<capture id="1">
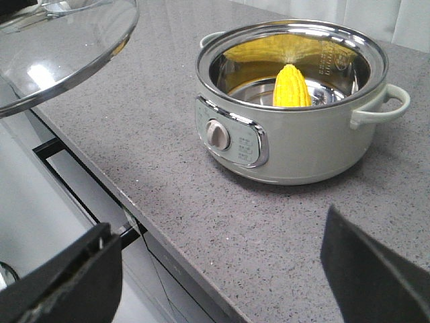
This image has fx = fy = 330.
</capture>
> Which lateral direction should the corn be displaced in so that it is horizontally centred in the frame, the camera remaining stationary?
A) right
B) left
B) left
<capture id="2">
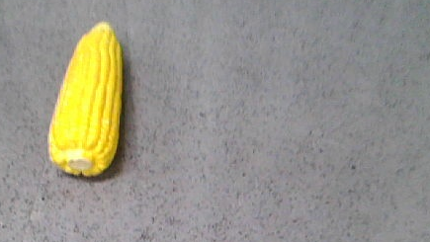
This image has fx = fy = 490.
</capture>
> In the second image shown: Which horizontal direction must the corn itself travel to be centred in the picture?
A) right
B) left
A) right
